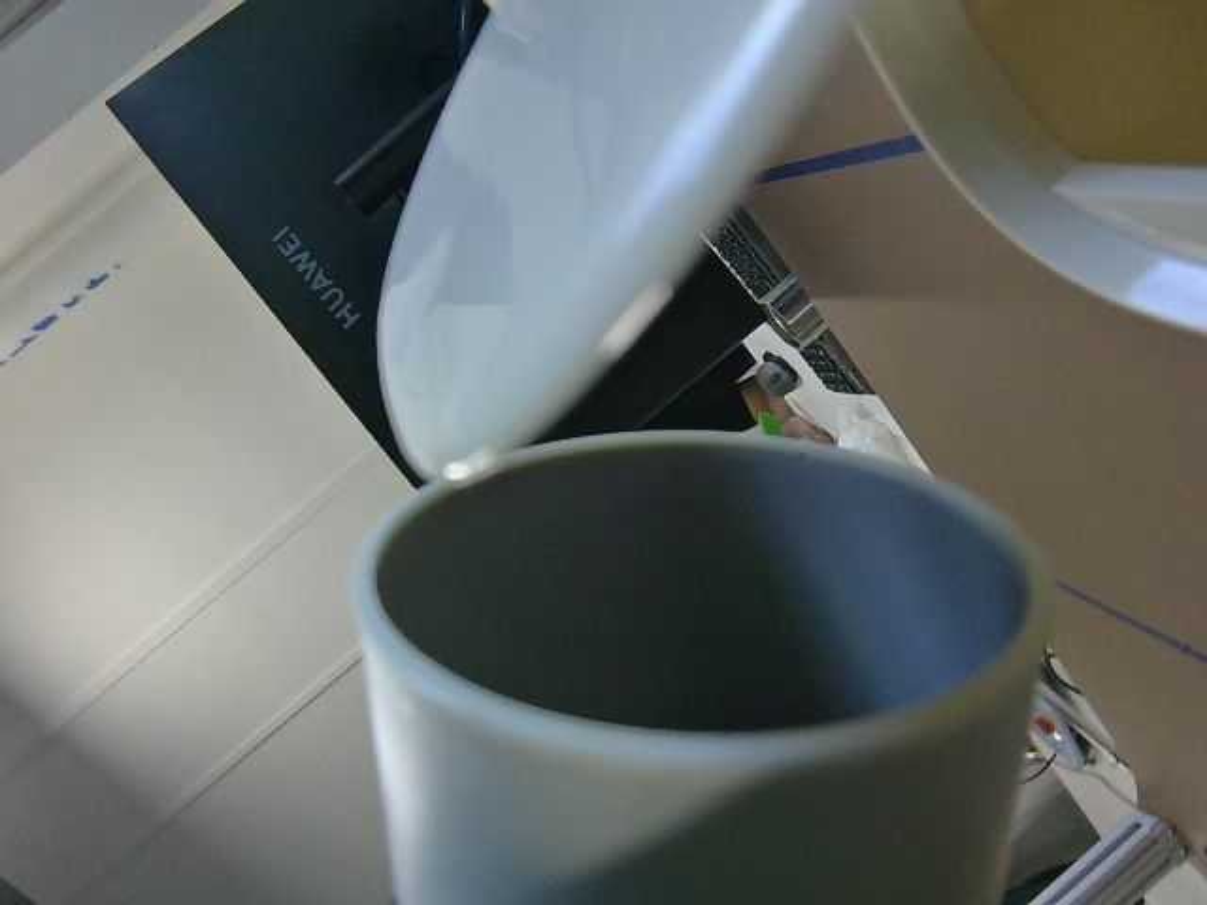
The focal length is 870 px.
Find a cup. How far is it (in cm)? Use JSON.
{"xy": [693, 668], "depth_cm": 15.4}
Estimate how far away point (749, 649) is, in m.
0.15
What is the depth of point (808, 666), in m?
0.15
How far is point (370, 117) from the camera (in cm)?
77.3
